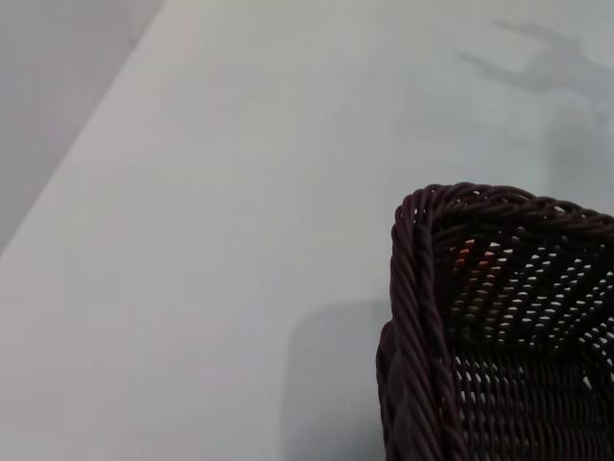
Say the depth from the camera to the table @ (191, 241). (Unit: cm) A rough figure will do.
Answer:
about 47 centimetres
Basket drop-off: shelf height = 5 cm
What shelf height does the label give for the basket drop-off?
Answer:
The label gives a shelf height of 5 cm.
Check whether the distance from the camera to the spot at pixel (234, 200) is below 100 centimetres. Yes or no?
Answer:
yes
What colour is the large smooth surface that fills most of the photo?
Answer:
It is white or very light grey.
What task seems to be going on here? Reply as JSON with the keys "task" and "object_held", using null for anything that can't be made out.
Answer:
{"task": null, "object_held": null}
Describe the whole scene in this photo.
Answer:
A dark brown woven basket sits at the lower right on a plain, pale surface. Soft shadows fall on the surface, including one at the upper right with finger-like prongs.
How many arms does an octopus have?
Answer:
Eight arms
